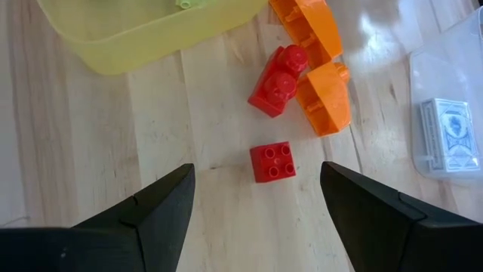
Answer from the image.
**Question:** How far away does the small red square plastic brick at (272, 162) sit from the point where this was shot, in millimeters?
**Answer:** 213

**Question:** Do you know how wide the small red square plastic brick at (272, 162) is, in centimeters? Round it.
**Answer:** 4

